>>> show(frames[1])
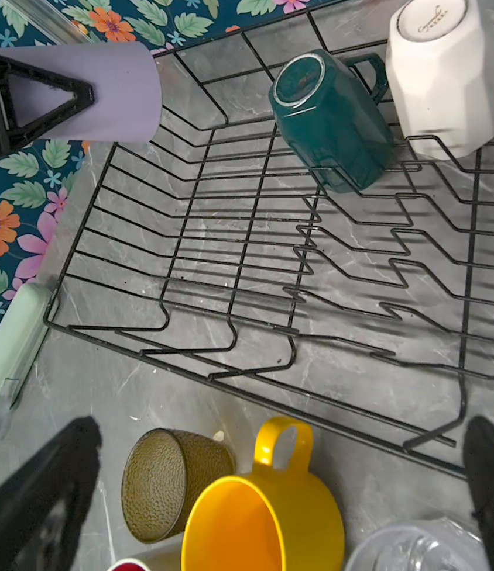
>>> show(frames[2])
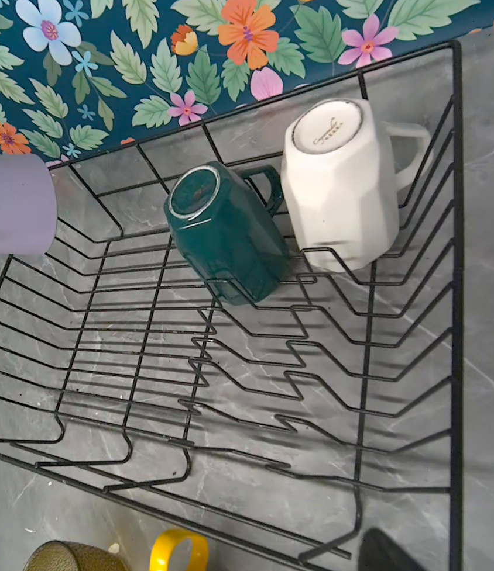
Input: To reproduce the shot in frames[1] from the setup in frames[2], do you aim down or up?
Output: Down
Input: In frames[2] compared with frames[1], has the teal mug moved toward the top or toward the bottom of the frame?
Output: Toward the bottom
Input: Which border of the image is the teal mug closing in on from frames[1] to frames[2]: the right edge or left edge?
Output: Left edge
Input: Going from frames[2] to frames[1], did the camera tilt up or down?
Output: Down
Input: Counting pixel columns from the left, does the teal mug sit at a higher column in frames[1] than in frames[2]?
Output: Yes
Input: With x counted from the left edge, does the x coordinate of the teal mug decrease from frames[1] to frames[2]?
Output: Yes
